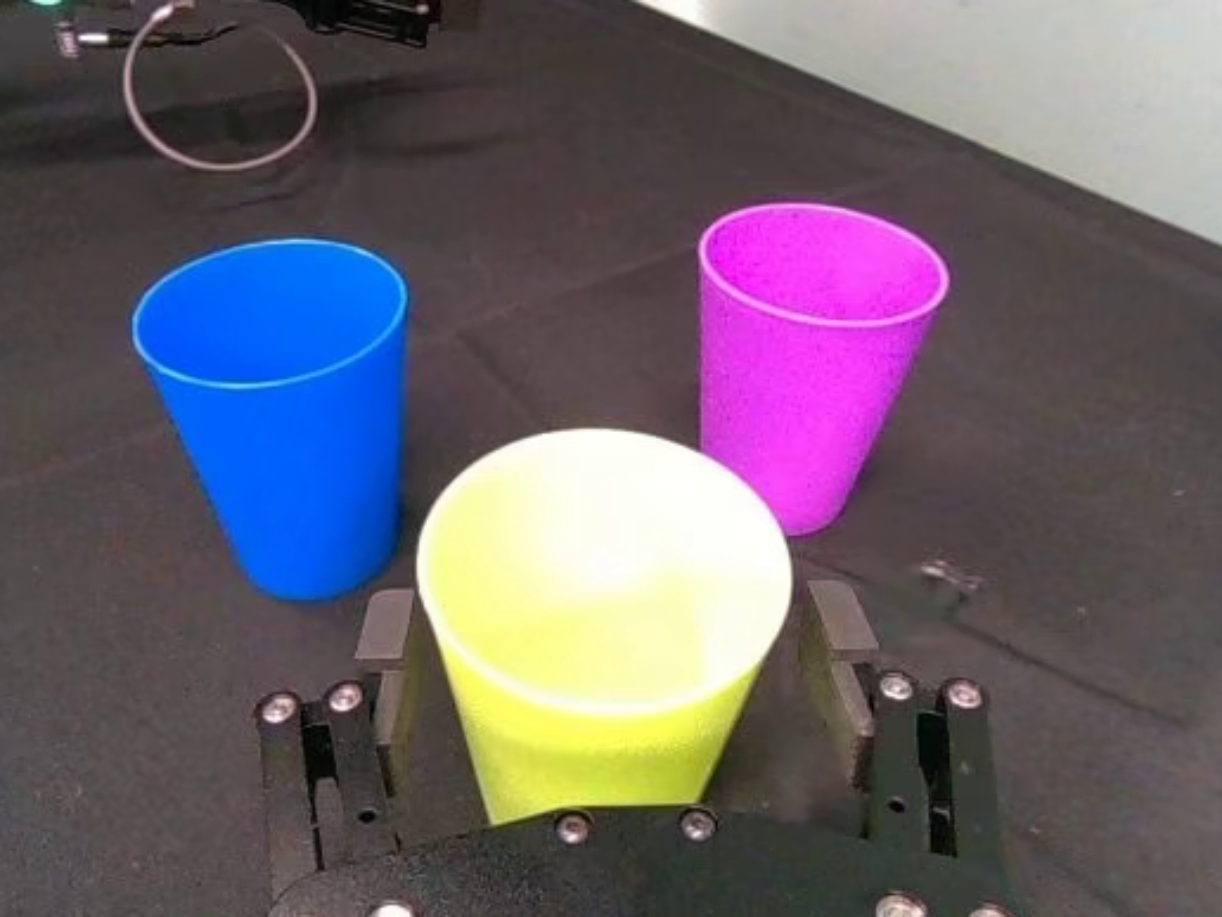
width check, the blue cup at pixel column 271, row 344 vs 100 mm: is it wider no
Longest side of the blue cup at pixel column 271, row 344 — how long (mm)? 93 mm
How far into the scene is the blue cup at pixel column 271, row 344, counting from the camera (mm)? 256 mm
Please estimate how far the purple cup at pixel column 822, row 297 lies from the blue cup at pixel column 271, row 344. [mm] 162 mm
